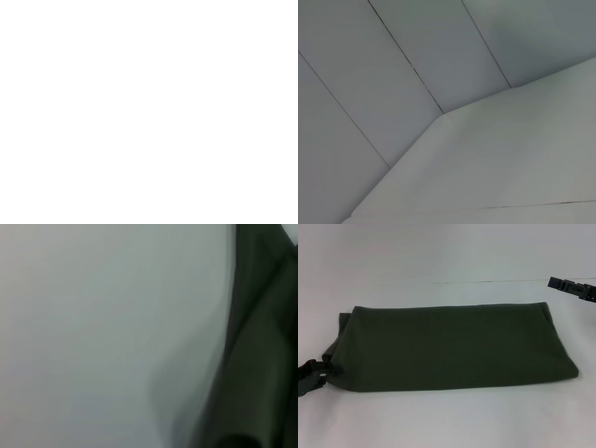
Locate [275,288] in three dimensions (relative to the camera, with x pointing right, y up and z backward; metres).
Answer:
(0.059, 0.022, -0.267)

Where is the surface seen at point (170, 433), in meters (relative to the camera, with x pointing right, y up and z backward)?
(0.007, -0.034, -0.200)

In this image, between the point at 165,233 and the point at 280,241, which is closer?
the point at 165,233

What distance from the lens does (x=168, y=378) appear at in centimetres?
20.8

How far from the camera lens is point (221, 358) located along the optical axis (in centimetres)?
23.8

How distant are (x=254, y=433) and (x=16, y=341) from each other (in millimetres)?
86

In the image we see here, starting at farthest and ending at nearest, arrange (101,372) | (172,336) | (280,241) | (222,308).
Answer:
(280,241) > (222,308) > (172,336) > (101,372)

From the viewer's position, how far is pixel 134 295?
206 mm

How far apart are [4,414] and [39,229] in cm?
6.0

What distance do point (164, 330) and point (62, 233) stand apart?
2.05 inches

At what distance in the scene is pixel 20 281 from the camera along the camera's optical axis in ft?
0.556

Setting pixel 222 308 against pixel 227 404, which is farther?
pixel 222 308

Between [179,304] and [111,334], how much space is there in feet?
0.144

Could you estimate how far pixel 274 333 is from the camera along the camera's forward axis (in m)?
0.246

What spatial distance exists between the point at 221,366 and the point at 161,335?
1.46 inches

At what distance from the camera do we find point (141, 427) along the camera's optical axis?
190mm

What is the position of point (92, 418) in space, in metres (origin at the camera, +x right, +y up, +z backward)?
(-0.017, -0.025, -0.175)

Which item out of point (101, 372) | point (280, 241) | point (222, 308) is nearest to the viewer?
point (101, 372)

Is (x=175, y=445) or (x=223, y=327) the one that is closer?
(x=175, y=445)

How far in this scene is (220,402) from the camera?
209 mm

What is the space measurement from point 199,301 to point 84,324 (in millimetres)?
68

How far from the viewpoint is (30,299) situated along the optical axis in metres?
0.170

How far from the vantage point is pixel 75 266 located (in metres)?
0.188
